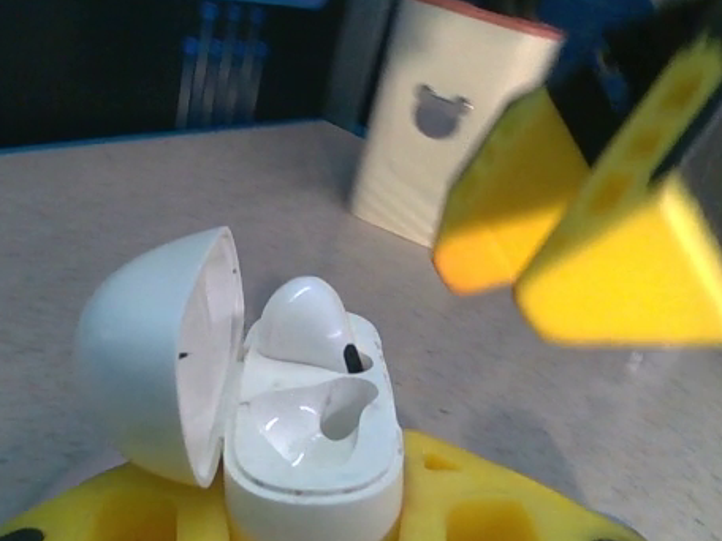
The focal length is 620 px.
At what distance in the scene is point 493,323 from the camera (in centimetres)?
47.9

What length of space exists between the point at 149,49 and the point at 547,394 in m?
0.500

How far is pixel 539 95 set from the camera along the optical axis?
0.187m

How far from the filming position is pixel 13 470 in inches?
9.89

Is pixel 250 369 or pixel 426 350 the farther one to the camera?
pixel 426 350

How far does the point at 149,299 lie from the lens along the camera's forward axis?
2.55 inches

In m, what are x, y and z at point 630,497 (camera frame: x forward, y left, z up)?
(0.351, -0.145, -0.123)

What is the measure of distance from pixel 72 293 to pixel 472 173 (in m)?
0.274

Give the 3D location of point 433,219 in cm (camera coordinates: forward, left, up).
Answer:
(55.3, -6.3, 4.6)

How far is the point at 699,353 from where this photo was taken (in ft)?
1.744

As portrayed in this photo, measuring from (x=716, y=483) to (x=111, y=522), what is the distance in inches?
16.03

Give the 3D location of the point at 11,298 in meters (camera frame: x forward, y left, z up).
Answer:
(0.344, 0.204, -0.016)

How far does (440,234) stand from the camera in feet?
0.612

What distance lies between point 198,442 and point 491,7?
0.547 metres

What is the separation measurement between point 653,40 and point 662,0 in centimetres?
1.8

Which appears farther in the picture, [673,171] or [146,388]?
[673,171]

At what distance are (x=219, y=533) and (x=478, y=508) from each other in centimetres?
2.9

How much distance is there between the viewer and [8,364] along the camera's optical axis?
0.299m

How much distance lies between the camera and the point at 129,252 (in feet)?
1.381

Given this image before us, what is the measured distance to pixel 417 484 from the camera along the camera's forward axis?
0.239 feet

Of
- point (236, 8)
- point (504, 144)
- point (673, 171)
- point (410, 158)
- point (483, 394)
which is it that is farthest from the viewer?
point (236, 8)

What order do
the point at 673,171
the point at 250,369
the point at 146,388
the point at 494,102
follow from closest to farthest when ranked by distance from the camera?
the point at 146,388, the point at 250,369, the point at 673,171, the point at 494,102

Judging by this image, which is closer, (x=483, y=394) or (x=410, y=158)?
(x=483, y=394)
